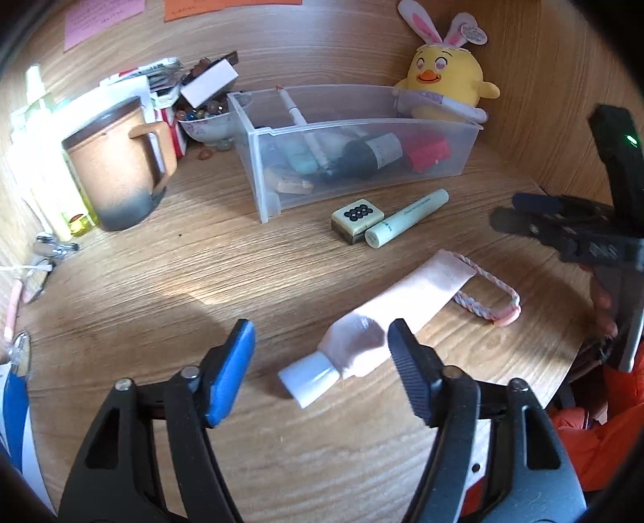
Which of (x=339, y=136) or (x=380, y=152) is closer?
(x=339, y=136)

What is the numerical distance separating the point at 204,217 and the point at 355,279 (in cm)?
14.1

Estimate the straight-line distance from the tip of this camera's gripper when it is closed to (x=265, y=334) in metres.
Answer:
0.034

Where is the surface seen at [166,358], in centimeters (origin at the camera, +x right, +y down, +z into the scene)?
(-9.4, 5.9, 11.9)

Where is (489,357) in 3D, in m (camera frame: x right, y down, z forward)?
(0.108, 0.062, 0.124)

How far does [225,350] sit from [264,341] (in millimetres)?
49

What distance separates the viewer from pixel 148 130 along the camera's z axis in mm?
139

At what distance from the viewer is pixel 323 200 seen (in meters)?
0.215

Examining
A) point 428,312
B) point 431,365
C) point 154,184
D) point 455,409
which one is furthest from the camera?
point 154,184

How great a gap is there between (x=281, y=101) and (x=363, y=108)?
0.121 metres

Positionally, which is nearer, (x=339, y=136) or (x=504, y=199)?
(x=339, y=136)

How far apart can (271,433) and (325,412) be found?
0.030m

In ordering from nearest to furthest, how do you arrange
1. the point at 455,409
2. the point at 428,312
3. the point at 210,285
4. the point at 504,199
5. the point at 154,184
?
the point at 455,409
the point at 428,312
the point at 210,285
the point at 154,184
the point at 504,199

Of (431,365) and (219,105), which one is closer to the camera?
(431,365)

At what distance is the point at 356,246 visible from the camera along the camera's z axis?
182mm

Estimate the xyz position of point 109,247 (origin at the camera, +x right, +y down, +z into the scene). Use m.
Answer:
(-0.205, -0.012, 0.173)

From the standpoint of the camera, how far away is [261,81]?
12.22 inches

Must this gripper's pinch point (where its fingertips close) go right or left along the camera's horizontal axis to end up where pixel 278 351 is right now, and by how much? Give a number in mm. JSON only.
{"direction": "left", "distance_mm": 24}

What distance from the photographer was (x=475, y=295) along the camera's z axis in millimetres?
155

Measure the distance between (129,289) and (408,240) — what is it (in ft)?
0.735

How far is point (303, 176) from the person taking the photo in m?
0.183

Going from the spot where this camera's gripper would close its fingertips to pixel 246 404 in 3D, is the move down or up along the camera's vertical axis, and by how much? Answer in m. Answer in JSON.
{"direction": "down", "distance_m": 0.040}

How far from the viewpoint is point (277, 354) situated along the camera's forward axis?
5.05 inches

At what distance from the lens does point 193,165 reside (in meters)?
0.263

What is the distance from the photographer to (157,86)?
0.574ft

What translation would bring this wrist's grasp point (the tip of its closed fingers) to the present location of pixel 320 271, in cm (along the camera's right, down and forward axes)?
(-0.1, -2.7, 3.6)

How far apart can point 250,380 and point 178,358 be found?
0.155 ft
